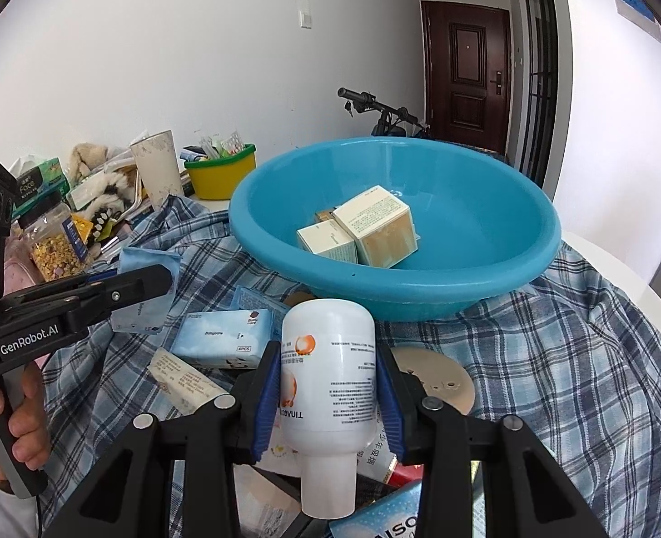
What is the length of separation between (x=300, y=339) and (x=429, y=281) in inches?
3.36

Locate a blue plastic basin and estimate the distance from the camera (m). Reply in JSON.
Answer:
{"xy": [485, 284], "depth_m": 0.148}

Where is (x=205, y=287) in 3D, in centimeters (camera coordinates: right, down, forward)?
(-13.9, 1.9, 28.8)

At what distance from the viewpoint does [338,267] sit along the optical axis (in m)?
0.163

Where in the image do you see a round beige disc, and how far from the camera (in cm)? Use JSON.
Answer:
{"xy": [440, 379], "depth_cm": 16.9}

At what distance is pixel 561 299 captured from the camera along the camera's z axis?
244 mm

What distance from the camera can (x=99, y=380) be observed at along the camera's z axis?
18.7cm

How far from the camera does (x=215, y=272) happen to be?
310 mm

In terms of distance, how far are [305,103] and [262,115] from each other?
1.012ft

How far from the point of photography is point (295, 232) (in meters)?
0.350

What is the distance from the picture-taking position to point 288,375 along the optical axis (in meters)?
0.096

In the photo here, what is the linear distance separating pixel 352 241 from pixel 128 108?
0.717 metres

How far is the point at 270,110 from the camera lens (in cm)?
99.0

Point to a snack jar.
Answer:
[56, 243]

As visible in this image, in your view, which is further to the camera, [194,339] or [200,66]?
[200,66]

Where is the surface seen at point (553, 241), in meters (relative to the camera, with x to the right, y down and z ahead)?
(0.179, -0.024, 0.171)

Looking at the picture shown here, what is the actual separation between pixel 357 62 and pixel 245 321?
1.900 m

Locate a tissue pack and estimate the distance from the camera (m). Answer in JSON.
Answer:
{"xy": [222, 340], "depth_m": 0.182}

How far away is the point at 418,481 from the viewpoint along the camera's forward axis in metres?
0.107

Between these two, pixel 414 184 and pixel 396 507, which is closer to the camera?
pixel 396 507

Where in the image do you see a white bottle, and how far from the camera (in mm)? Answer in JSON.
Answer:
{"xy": [329, 384], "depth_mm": 90}

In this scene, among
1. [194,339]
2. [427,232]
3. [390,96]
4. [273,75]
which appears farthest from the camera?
[390,96]
